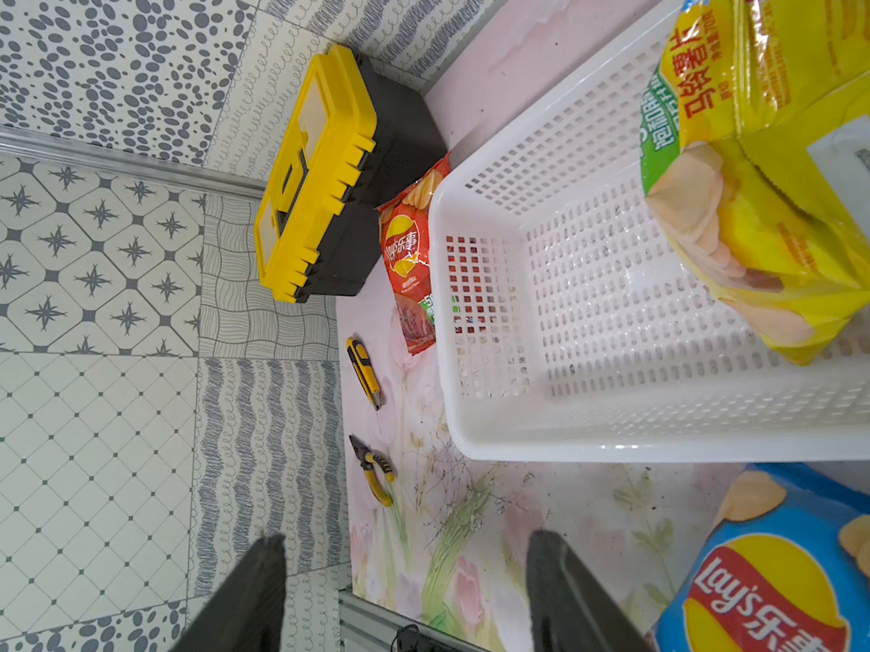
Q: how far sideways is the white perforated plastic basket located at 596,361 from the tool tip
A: Right by 180 millimetres
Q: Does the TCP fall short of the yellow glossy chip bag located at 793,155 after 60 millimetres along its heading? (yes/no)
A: Yes
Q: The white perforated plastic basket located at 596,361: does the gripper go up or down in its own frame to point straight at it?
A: Down
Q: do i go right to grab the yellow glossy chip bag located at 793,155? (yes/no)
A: Yes
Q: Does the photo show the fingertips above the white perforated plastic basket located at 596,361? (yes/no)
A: No
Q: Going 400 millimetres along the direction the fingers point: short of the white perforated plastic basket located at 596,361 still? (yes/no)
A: No
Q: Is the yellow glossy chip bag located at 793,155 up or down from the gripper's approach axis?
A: Up
